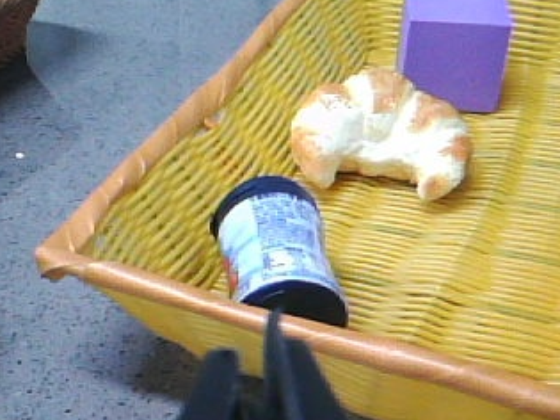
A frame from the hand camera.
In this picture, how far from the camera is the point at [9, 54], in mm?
608

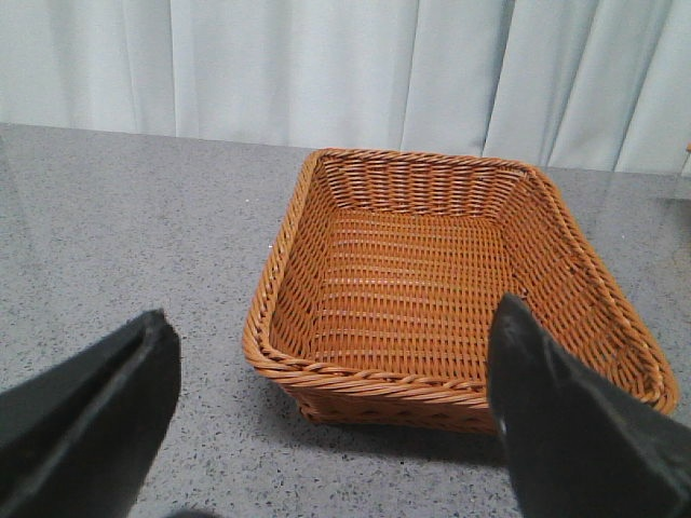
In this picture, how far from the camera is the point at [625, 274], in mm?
510

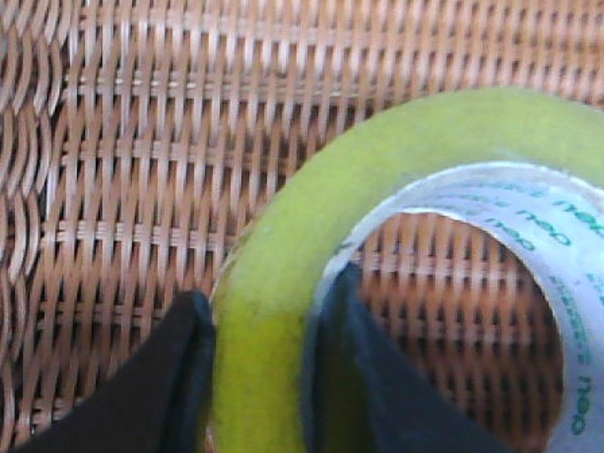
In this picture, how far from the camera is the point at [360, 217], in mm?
118

